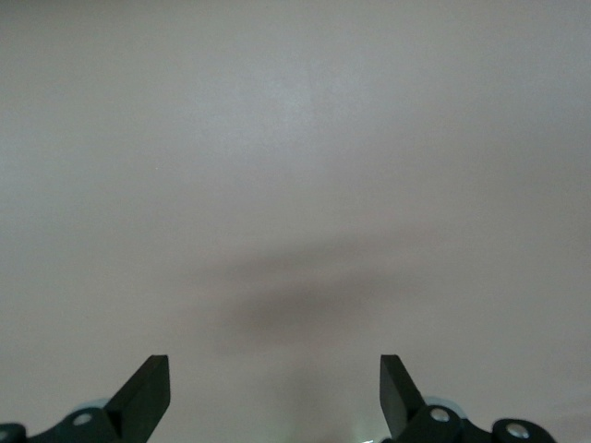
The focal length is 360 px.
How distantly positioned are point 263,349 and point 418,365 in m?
0.280

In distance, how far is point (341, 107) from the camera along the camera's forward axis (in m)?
0.564

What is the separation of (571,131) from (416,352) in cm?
44.5

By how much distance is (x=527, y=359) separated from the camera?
0.639 metres

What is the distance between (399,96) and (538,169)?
10.26 inches

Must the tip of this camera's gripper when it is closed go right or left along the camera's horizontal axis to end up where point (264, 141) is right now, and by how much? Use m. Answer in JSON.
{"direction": "left", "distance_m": 0.044}

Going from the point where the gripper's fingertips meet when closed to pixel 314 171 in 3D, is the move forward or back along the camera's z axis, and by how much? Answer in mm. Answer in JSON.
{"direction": "forward", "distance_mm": 417}

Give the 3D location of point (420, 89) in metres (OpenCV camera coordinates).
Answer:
(0.192, -0.214, 0.559)

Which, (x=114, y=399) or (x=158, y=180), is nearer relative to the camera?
(x=114, y=399)

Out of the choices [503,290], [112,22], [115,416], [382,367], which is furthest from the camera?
[503,290]

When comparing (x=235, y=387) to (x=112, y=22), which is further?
(x=235, y=387)

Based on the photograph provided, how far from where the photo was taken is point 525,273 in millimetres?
611

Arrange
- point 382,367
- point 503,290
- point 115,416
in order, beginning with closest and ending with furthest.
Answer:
point 115,416
point 382,367
point 503,290

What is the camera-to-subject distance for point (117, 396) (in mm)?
116

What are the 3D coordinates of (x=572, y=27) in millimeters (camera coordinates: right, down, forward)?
(419, -303, 544)

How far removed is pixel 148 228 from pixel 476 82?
58.0 cm

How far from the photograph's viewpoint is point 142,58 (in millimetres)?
550

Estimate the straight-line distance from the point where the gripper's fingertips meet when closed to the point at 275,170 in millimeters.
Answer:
444

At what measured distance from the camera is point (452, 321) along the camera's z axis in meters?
0.626

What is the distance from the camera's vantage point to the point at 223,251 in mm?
604

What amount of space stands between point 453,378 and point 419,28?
0.598 metres

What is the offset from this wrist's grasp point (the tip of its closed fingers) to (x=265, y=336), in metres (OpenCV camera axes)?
(-0.048, 0.133, 0.466)

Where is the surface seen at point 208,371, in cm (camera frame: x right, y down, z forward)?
(-16.2, 26.3, 64.1)

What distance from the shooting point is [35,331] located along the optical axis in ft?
2.057

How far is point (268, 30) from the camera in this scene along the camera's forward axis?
0.543 metres

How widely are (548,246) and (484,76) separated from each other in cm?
30.6

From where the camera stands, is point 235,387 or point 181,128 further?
point 235,387
